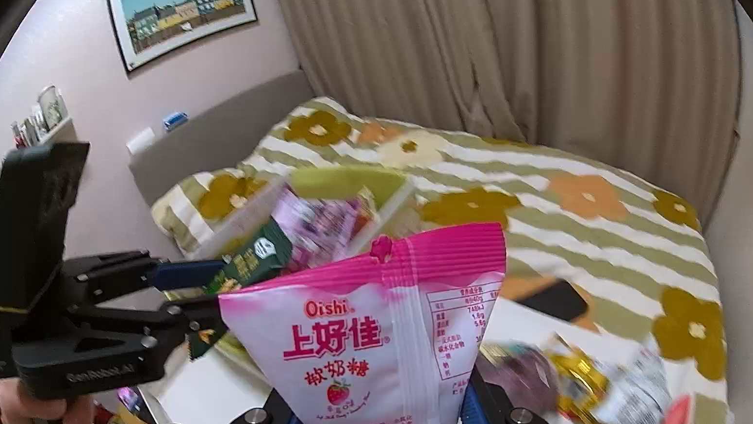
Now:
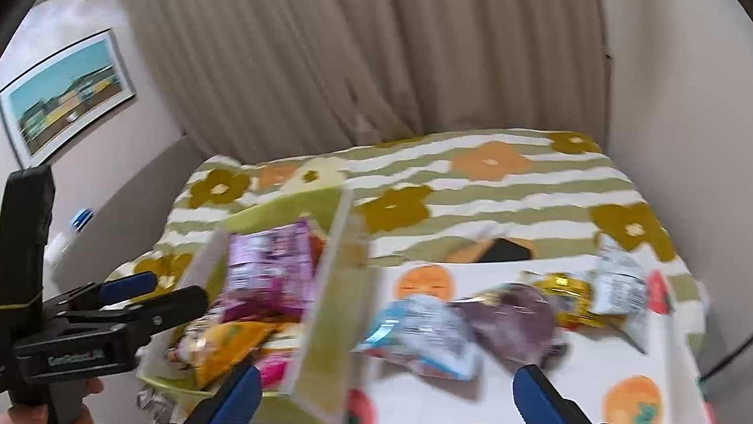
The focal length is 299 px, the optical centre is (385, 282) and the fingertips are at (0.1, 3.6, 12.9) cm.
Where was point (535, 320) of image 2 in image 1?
[527, 399]
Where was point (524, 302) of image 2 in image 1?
[528, 375]
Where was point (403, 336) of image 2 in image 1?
[400, 361]
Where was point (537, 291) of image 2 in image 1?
[548, 369]
